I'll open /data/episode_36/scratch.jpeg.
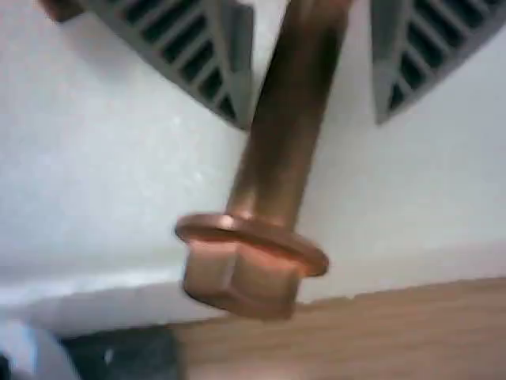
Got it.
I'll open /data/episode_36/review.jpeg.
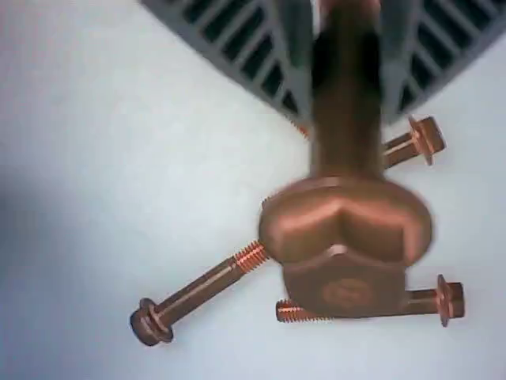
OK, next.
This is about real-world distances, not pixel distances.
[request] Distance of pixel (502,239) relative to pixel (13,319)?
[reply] 41 cm.
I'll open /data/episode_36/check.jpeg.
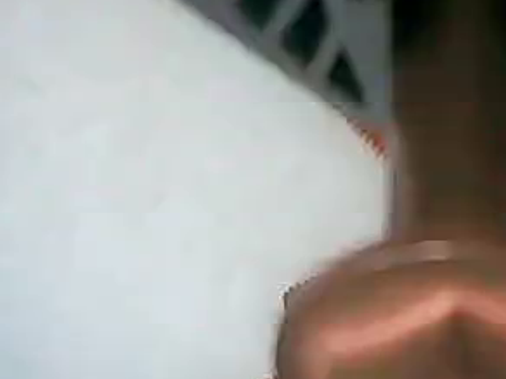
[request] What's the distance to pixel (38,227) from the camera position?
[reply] 32 cm.
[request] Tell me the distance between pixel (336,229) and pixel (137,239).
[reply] 8 cm.
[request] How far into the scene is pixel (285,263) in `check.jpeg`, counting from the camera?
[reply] 31 cm.
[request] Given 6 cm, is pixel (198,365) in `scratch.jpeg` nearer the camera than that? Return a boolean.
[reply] False
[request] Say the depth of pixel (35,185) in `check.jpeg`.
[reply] 33 cm.
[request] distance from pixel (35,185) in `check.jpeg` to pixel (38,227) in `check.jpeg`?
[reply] 2 cm.
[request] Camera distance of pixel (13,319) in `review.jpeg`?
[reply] 31 cm.
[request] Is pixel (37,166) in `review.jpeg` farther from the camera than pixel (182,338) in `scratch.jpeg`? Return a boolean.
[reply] True
